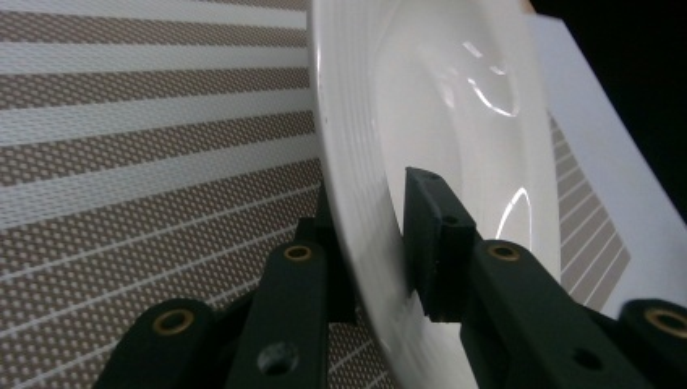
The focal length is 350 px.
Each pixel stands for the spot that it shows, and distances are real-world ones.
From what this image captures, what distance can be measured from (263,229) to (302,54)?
0.092 m

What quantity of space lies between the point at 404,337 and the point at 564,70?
42.7cm

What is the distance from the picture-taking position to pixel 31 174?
3.75 inches

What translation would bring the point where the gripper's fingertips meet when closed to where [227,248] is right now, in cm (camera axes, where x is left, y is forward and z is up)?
(4.8, 0.5, -1.6)

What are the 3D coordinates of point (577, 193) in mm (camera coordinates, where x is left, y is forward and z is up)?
(-194, 289, 1)

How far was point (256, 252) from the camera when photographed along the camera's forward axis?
122mm

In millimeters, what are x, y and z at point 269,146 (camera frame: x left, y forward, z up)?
(30, 141, 19)

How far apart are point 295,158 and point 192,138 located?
0.133ft

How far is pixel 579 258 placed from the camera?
0.819 feet

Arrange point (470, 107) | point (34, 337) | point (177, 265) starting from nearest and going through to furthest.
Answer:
point (34, 337)
point (177, 265)
point (470, 107)

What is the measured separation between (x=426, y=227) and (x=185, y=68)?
4.32 inches

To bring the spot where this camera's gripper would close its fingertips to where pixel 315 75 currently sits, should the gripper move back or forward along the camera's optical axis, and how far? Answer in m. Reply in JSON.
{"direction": "back", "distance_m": 0.035}

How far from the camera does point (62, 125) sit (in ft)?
0.340

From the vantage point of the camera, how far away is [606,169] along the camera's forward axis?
1.146 feet

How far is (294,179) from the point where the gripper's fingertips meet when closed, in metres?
0.043

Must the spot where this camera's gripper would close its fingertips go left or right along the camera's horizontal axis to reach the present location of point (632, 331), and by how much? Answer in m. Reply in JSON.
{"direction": "right", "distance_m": 0.039}

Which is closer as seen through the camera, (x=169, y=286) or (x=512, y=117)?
(x=169, y=286)

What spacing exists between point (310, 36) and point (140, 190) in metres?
0.072

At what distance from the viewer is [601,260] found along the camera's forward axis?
269 millimetres

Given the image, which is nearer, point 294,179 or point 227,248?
point 227,248

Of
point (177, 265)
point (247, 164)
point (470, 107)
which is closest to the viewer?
point (177, 265)

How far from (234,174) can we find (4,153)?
0.062 m

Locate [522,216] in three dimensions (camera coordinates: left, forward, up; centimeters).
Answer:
(-10.0, 19.6, -1.2)

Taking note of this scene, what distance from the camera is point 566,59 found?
413 mm

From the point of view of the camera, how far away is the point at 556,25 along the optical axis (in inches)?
17.34

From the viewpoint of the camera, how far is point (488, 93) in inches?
7.26

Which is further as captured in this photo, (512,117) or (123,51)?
(512,117)
